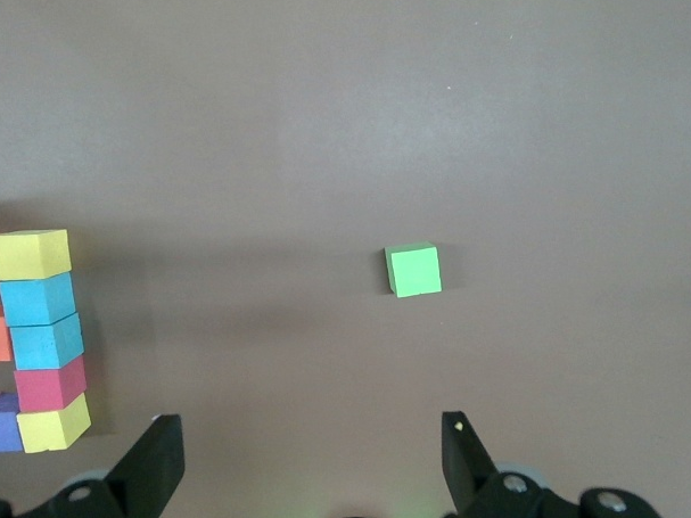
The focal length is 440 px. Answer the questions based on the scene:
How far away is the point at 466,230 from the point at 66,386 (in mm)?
598

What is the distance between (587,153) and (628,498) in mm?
605

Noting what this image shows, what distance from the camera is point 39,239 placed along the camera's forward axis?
557mm

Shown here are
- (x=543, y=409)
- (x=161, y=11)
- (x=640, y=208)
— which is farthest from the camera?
(x=543, y=409)

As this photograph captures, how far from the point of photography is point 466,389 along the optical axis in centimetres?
66.1

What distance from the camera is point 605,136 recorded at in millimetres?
594

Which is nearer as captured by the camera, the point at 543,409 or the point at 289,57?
the point at 289,57

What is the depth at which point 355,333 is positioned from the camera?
0.64 m

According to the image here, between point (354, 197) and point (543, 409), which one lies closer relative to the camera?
point (354, 197)

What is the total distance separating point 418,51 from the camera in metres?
0.57

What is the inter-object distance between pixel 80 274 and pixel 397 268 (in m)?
0.45

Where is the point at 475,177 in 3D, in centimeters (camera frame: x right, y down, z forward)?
(17.8, -11.2, 60.3)

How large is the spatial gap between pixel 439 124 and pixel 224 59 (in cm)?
29.7

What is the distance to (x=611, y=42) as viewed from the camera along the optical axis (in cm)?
57.3

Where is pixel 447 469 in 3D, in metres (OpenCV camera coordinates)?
(0.037, 0.075, 0.157)

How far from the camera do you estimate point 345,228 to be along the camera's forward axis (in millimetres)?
615

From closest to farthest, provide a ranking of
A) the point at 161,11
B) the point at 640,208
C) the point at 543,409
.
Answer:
the point at 161,11 → the point at 640,208 → the point at 543,409

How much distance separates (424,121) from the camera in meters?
0.59

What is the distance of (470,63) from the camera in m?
0.58

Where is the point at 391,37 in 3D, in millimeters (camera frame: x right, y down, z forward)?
(59, -289, 570)

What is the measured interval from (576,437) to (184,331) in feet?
2.02

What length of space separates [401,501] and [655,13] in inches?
30.70
